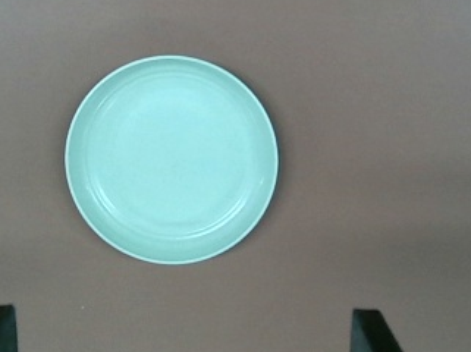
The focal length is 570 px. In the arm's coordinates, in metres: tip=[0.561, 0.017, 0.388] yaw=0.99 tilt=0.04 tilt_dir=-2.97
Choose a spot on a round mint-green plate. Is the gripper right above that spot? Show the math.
Round mint-green plate: at (172, 150)
Spot straight below the gripper: (222, 142)
Offset right in the image ≈ -0.049 m
Offset up in the image ≈ -0.007 m
Image right, in the arm's axes = (cos(yaw), sin(yaw)) = (cos(0.99), sin(0.99)) = (0.549, 0.836)
Image up, in the arm's axes = (-sin(yaw), cos(yaw)) = (-0.836, 0.549)
Move = offset right * image right + offset up * image up = -0.049 * (0.549, 0.836) + (-0.007) * (-0.836, 0.549) = (-0.021, -0.045) m
New position = tip + move = (0.561, 0.017) + (-0.021, -0.045) = (0.540, -0.028) m
Distance to move = sqrt((-0.021)^2 + (-0.045)^2) = 0.050 m
Lined up (within 0.02 m)? 0.050 >= 0.02, so no
